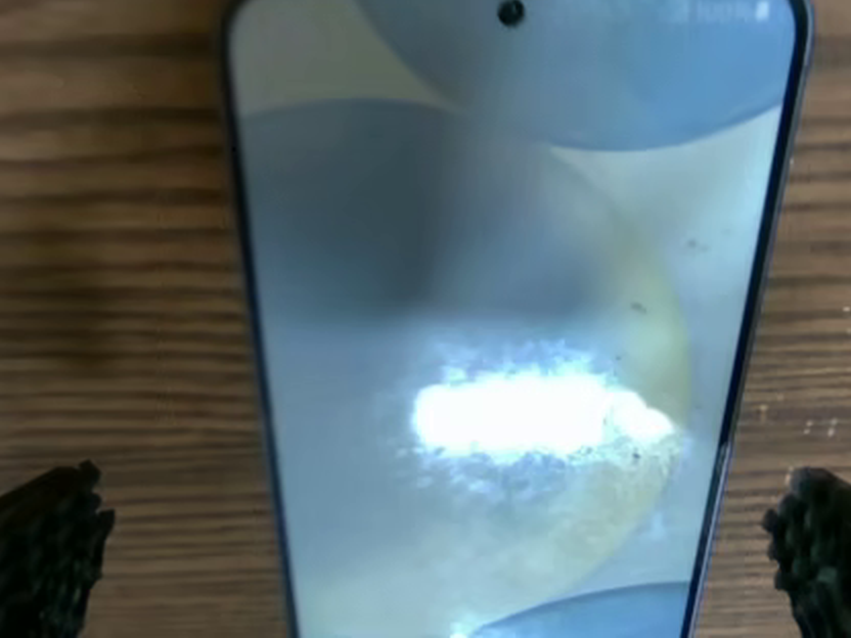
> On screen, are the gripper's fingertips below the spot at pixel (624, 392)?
Yes.
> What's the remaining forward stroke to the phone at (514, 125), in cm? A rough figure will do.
The phone at (514, 125): 2 centimetres.
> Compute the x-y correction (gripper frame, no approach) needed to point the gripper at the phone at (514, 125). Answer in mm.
Go 14 millimetres right and 50 millimetres up.
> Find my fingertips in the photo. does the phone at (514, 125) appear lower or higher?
In the photo, the phone at (514, 125) appears higher than the fingertips.
